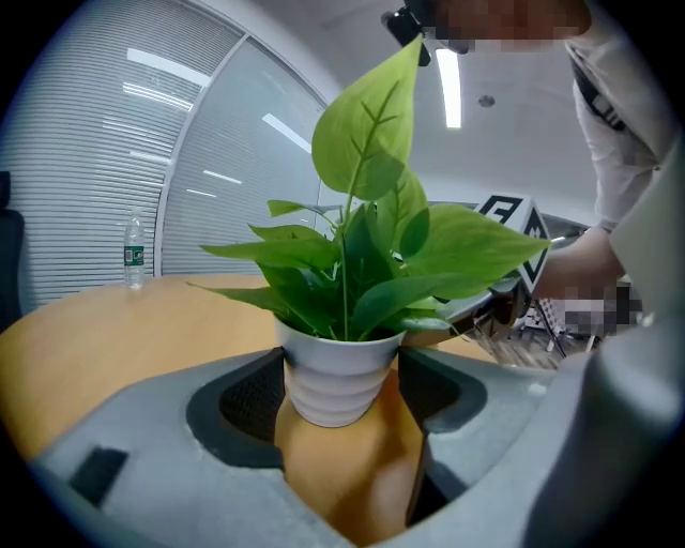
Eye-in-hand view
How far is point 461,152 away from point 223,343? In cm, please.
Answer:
384.0 cm
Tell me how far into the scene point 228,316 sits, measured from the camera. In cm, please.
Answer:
28.6 cm
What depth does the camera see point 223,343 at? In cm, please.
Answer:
20.0 cm
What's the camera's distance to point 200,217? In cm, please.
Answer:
63.6 cm
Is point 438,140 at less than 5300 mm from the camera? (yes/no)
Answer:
Yes
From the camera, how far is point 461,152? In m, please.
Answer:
2.180 m
